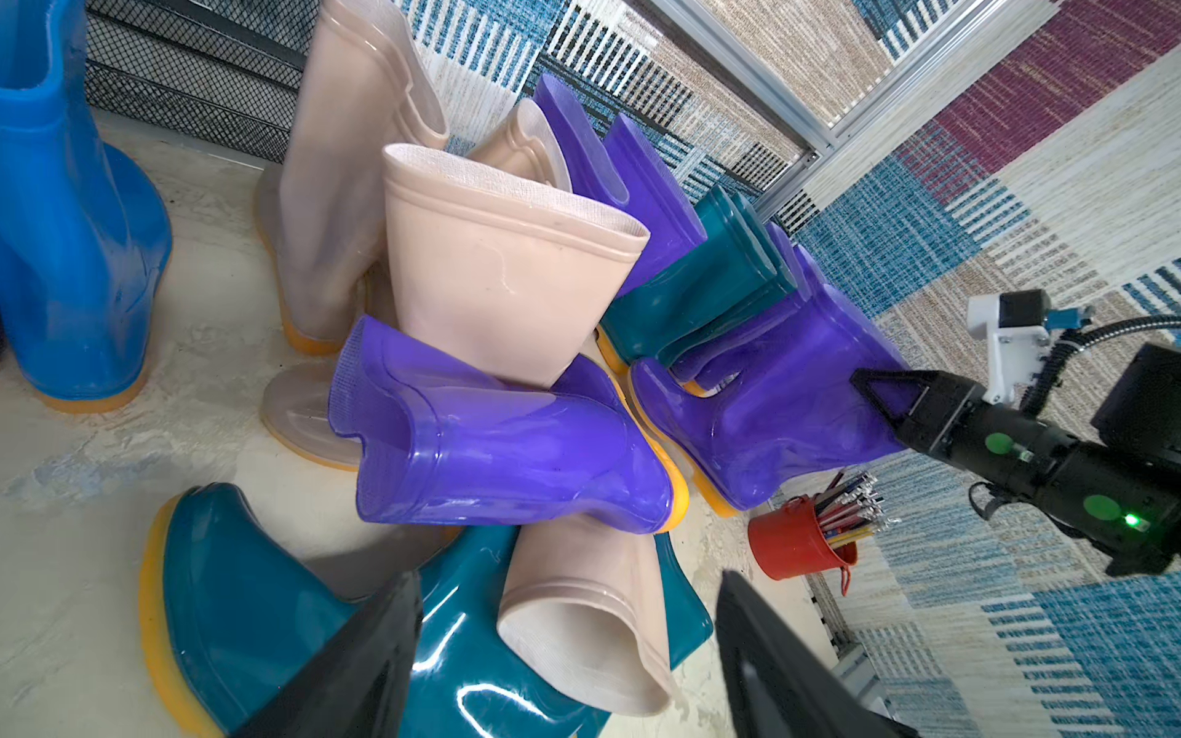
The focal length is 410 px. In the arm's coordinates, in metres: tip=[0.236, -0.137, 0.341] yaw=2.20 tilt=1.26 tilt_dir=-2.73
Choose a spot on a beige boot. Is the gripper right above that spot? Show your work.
Beige boot: pixel (600, 590)
Spot straight below the gripper: (327, 698)
Error right in the picture ≈ 0.131 m
Error up in the picture ≈ 0.051 m
Picture right, in the arm's axes = (cos(yaw), sin(yaw)) = (cos(2.20), sin(2.20)) = (-0.589, 0.808)
Picture up, in the arm's axes = (-sin(yaw), cos(yaw)) = (-0.808, -0.589)
Move = error right × picture right + error up × picture up = 0.131 × (-0.589, 0.808) + 0.051 × (-0.808, -0.589) = (-0.118, 0.076) m
Goal = tip + move = (0.236, -0.137) + (-0.118, 0.076) = (0.118, -0.061) m
Distance to move = √((-0.118)² + 0.076²) = 0.140 m
Lined up (within 0.02 m)? 0.140 ≥ 0.02, so no
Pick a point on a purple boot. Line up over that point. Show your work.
Purple boot: pixel (789, 421)
Spot straight below the gripper: (327, 698)
Error right in the picture ≈ 0.367 m
Error up in the picture ≈ 0.235 m
Picture right, in the arm's axes = (cos(yaw), sin(yaw)) = (cos(2.20), sin(2.20)) = (-0.589, 0.808)
Picture up, in the arm's axes = (-sin(yaw), cos(yaw)) = (-0.808, -0.589)
Move = error right × picture right + error up × picture up = 0.367 × (-0.589, 0.808) + 0.235 × (-0.808, -0.589) = (-0.406, 0.158) m
Goal = tip + move = (0.236, -0.137) + (-0.406, 0.158) = (-0.170, 0.021) m
Distance to move = √((-0.406)² + 0.158²) = 0.436 m
Lined up to begin with (within 0.02 m)? 0.436 ≥ 0.02, so no
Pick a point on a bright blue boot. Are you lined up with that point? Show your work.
Bright blue boot: pixel (83, 219)
Spot straight below the gripper: (327, 698)
Error right in the picture ≈ -0.186 m
Error up in the picture ≈ 0.142 m
Picture right, in the arm's axes = (cos(yaw), sin(yaw)) = (cos(2.20), sin(2.20)) = (-0.589, 0.808)
Picture up, in the arm's axes = (-sin(yaw), cos(yaw)) = (-0.808, -0.589)
Move = error right × picture right + error up × picture up = -0.186 × (-0.589, 0.808) + 0.142 × (-0.808, -0.589) = (-0.005, -0.234) m
Goal = tip + move = (0.236, -0.137) + (-0.005, -0.234) = (0.231, -0.371) m
Distance to move = √((-0.005)² + (-0.234)²) = 0.234 m
Lined up (within 0.02 m)? 0.234 ≥ 0.02, so no
